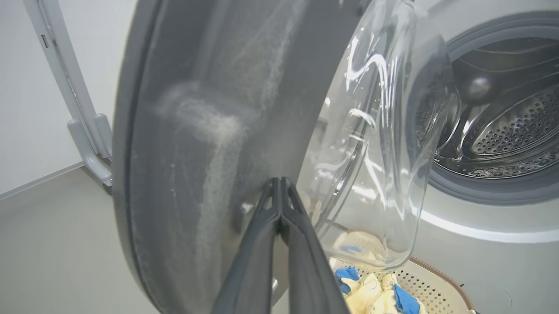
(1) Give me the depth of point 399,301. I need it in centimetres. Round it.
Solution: 46 cm
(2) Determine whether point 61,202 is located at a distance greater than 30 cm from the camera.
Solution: Yes
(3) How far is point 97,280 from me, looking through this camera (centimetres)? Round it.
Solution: 49 cm
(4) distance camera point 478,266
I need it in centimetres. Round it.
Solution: 44 cm
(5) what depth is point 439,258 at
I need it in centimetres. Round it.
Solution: 49 cm
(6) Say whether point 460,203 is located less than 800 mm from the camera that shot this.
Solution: Yes
